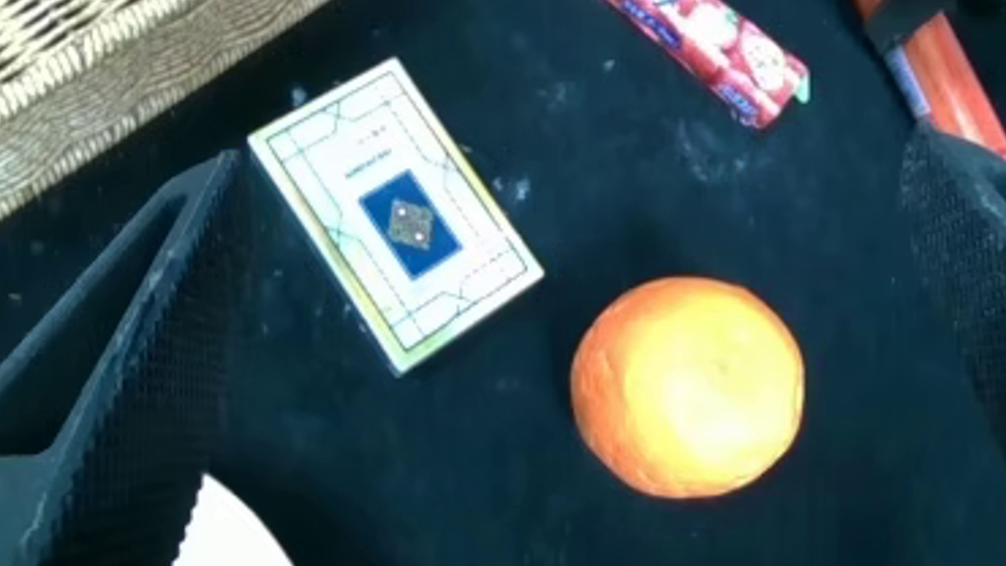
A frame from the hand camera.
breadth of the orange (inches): 2.8
